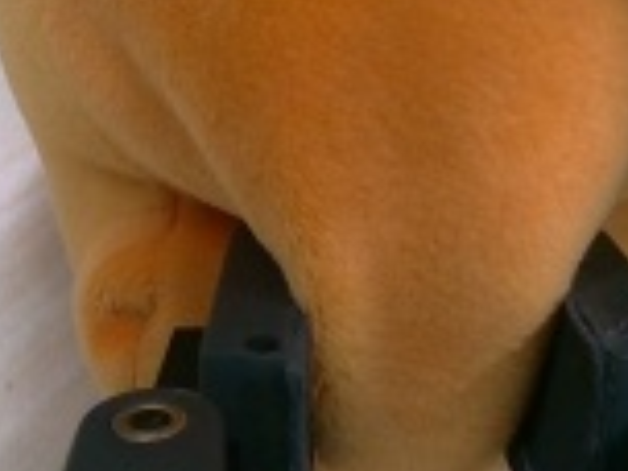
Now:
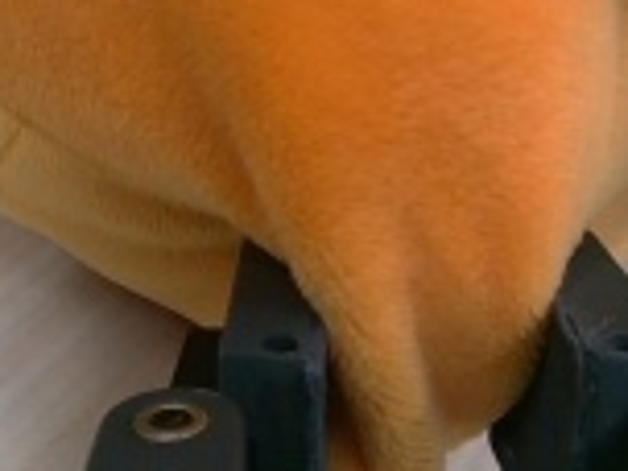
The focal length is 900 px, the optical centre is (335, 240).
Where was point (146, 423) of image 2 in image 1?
on the gripper
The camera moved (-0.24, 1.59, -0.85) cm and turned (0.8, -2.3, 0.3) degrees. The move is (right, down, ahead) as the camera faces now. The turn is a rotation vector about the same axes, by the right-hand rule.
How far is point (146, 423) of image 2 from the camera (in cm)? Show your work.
Match in image 1: it moves with the camera, so can't triangulate
Estimated depth ≈ 6.9 cm
